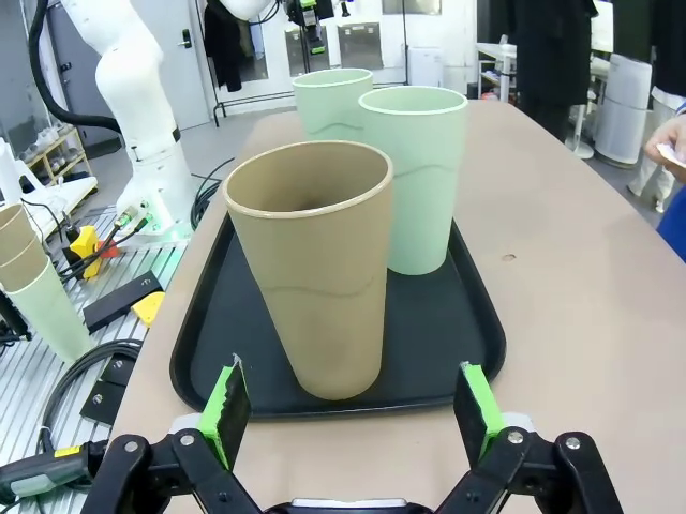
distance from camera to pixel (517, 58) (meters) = 1.85
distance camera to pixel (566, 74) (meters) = 1.63
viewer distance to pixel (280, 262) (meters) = 0.18
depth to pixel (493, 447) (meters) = 0.09
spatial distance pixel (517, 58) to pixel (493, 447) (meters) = 2.34
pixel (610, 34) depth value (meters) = 2.07
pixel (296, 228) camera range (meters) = 0.16
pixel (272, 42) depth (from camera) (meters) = 3.41
